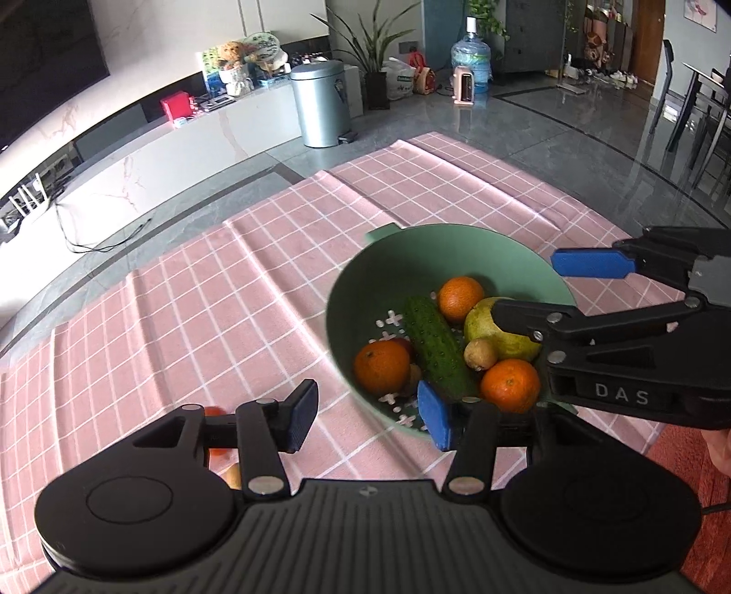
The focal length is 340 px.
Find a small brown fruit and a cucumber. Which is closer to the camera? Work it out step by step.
Small brown fruit: pixel (480, 354), depth ≈ 23.6 cm
Cucumber: pixel (434, 345), depth ≈ 26.4 cm
Comparison: 23.6 < 26.4
Closer to the camera: small brown fruit
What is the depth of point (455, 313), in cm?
29.2
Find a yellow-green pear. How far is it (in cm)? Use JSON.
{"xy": [479, 324], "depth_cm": 26.0}
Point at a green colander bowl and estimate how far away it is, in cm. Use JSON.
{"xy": [457, 247], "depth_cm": 30.7}
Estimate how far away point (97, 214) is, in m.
1.130
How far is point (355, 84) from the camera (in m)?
1.554
